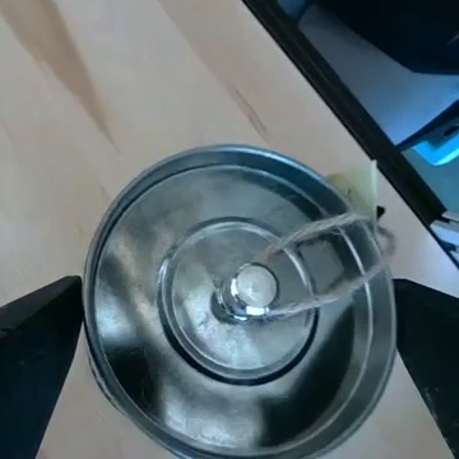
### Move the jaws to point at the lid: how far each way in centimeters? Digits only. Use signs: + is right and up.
(-0.8, -0.7)

